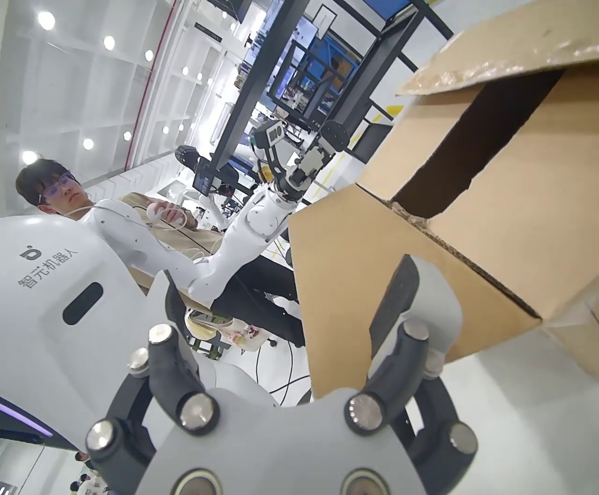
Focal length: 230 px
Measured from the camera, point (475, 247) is 149 mm away.
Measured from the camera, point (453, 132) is 200 mm away.
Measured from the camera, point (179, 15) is 3603 mm away.
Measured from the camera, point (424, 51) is 1868 mm away.
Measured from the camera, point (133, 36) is 3340 mm away.
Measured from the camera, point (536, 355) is 206 mm away.
